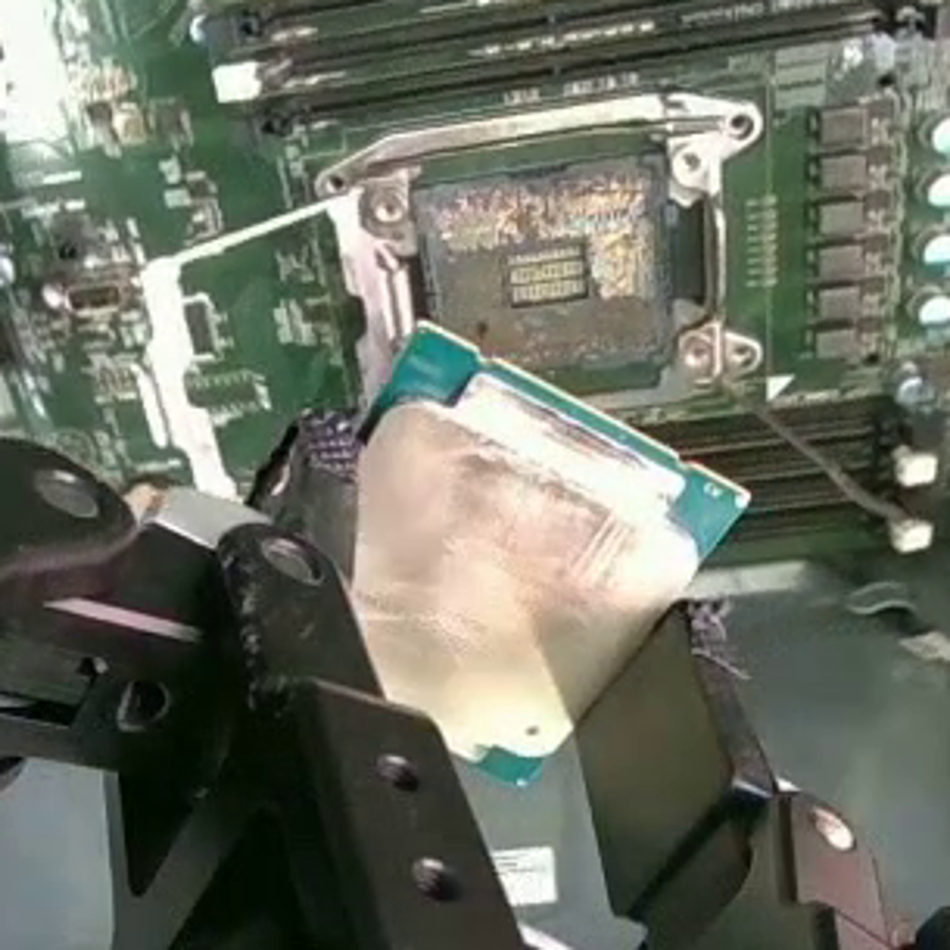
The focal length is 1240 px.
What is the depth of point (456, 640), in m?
0.152
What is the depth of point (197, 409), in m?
0.327
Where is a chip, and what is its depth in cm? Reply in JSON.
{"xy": [521, 559], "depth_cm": 14.6}
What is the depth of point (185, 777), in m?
0.109
